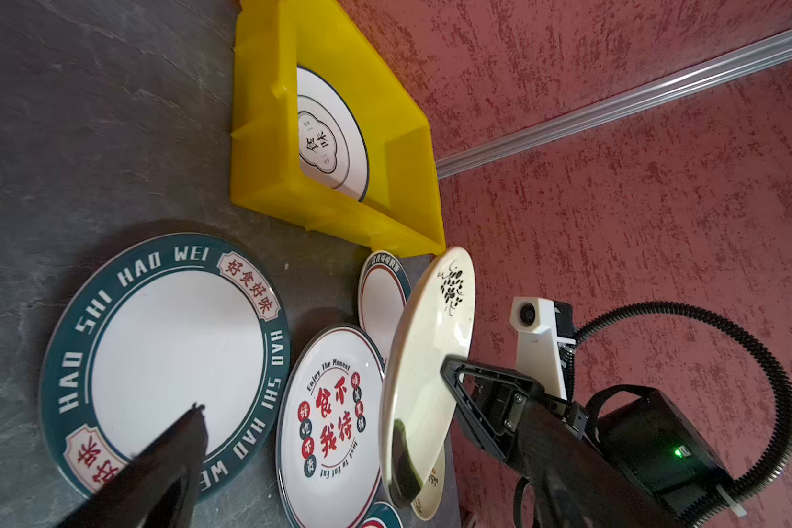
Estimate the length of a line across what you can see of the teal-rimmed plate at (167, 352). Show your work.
Physical size ≈ 18.0 cm
Opposite edges: (42, 361), (289, 367)
Apparent size = √((289 - 42)² + (367 - 361)²) = 247 px
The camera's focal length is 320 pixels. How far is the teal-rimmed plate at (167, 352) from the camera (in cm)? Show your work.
Depth = focal length × physical size / apparent size = 320 × 18.0 / 247 = 23.3 cm
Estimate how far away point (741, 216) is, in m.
0.549
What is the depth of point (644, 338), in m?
0.586
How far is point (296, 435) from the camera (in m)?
0.323
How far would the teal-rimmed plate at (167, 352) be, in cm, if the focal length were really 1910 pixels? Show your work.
Depth = focal length × physical size / apparent size = 1910 × 18.0 / 247 = 139.2 cm
